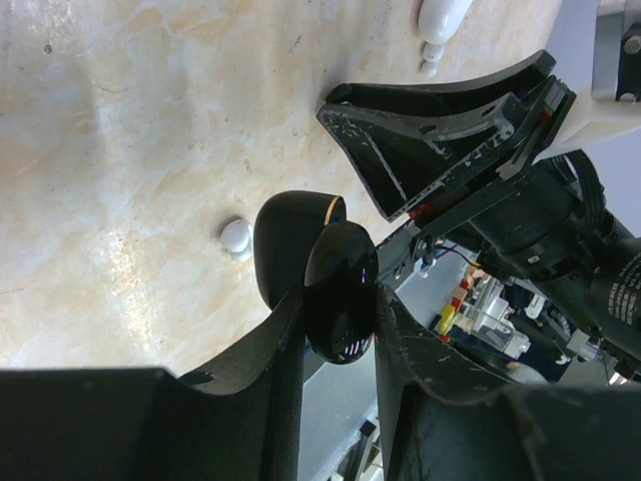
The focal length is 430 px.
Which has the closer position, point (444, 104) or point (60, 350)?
point (60, 350)

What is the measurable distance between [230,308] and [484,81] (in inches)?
8.28

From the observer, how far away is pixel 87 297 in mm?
200

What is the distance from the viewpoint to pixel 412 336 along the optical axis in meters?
0.101

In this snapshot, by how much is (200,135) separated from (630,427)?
20.4 centimetres

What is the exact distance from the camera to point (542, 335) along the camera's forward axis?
4.032ft

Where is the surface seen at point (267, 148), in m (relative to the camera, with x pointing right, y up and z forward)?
(-0.030, 0.053, 0.250)

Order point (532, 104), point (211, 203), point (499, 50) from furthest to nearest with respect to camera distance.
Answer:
point (499, 50)
point (211, 203)
point (532, 104)

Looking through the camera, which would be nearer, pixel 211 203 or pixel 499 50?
pixel 211 203

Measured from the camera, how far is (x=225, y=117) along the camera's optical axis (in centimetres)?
21.4

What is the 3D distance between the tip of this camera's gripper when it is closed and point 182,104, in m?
0.112

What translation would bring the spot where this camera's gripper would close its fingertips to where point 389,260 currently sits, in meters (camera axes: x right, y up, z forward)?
(0.075, -0.004, 0.363)

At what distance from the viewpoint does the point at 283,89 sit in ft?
0.776

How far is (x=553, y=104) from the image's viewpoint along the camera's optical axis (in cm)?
19.3

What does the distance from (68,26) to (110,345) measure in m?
0.150

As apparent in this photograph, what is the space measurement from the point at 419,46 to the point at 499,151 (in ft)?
0.591

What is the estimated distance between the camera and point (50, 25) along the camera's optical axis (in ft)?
0.456

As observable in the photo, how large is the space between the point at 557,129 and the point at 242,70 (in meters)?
0.148

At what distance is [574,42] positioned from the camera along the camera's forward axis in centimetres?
66.0

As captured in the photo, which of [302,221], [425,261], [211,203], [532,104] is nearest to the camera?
[302,221]

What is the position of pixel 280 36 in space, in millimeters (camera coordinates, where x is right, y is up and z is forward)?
(-20, 102, 217)

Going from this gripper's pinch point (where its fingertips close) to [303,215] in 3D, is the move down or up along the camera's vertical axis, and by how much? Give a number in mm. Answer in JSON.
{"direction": "up", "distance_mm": 27}

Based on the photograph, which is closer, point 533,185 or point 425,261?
point 533,185

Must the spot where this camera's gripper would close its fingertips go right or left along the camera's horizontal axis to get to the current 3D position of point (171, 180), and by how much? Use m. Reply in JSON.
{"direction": "left", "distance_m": 0.077}

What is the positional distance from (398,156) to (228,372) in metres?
0.187

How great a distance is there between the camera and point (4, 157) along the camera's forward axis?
0.147 metres

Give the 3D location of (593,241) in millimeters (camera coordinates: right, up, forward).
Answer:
(140, 0, 214)
